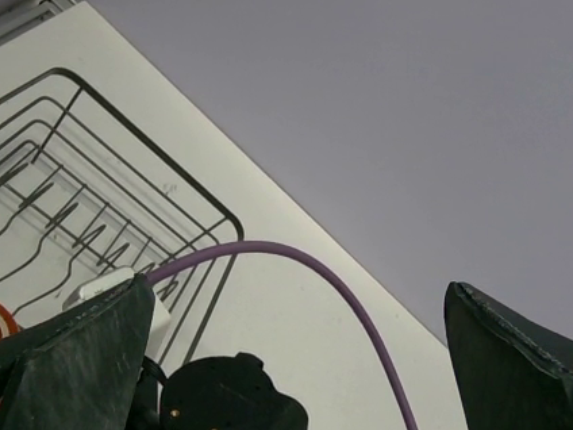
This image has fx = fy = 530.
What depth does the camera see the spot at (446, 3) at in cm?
63.2 cm
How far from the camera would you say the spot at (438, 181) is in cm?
78.8 cm
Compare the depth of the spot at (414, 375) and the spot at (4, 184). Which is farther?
The spot at (414, 375)
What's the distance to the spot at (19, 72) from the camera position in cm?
62.1 cm
